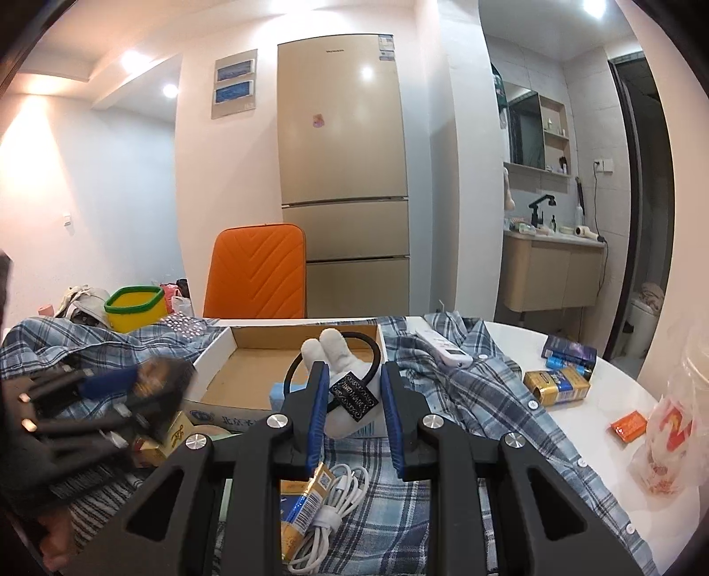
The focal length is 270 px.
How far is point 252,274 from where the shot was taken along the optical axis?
720 millimetres

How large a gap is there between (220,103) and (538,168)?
2127 mm

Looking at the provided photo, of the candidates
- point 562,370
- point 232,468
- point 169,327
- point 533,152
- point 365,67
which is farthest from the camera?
point 533,152

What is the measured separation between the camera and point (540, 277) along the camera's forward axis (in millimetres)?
1188

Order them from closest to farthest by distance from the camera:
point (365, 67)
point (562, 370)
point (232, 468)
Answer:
point (232, 468) < point (562, 370) < point (365, 67)

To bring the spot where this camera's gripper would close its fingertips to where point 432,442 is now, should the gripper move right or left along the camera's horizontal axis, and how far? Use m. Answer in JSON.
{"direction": "right", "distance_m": 0.021}

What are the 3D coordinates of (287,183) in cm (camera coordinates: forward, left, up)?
(101.8, 27.3, 47.0)

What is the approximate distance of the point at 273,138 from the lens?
1385mm

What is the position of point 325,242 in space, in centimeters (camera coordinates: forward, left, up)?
(109.9, 11.8, 23.1)

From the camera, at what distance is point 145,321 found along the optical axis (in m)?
0.403

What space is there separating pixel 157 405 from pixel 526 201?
6.441ft

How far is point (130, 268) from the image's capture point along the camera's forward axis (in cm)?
224.3

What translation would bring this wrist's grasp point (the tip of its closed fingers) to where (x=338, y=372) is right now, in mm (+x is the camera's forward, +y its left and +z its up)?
(0, 9, 1)

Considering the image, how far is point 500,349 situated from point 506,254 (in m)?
1.099

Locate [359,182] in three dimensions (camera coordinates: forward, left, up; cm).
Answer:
(101.6, -1.9, 46.2)

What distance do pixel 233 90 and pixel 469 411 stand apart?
1.991m

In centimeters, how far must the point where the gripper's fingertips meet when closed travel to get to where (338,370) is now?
0.9

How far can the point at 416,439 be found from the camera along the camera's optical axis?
0.071m

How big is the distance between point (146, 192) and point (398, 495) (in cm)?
355.8

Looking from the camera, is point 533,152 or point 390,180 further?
point 533,152

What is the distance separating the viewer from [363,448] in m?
0.218

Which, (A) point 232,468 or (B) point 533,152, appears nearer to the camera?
(A) point 232,468

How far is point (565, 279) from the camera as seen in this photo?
1.191 meters

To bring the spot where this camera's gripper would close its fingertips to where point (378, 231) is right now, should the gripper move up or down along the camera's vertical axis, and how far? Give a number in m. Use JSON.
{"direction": "up", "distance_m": 0.310}

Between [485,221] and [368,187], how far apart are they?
567mm

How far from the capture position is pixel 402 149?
0.968 m

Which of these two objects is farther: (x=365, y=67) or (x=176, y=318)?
(x=365, y=67)
